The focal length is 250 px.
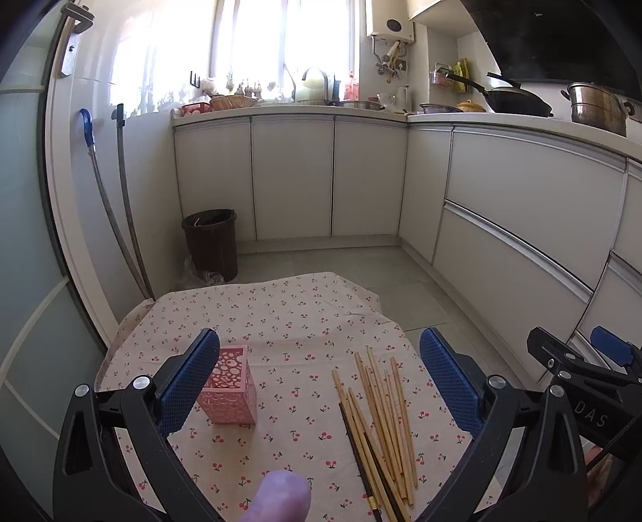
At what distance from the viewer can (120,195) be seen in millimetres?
579

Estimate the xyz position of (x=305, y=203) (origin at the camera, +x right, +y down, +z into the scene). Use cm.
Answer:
(-8.0, -30.1, 124.0)

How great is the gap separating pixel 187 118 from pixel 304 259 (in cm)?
95.9

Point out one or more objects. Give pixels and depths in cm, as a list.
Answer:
- white cabinets [292,176]: 116.4 cm
- pink perforated square holder [230,392]: 24.1 cm
- cherry-print cloth [280,321]: 48.8 cm
- dark waste bin [211,243]: 96.3 cm

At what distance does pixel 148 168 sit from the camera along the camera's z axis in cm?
75.9

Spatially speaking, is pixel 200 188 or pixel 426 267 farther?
pixel 426 267

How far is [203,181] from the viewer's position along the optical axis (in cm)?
108.9

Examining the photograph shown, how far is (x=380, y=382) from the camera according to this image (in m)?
0.36

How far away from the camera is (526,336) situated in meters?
0.53

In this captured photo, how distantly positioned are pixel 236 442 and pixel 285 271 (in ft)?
3.15

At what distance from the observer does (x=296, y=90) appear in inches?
52.76

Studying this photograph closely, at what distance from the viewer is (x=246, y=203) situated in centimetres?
118.7

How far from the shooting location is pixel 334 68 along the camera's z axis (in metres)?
1.41

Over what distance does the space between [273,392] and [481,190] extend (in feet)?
2.82

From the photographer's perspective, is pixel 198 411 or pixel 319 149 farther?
pixel 319 149

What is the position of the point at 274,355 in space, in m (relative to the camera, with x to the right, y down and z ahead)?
(-0.084, 0.166, 0.416)

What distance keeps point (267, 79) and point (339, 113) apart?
2.724 ft
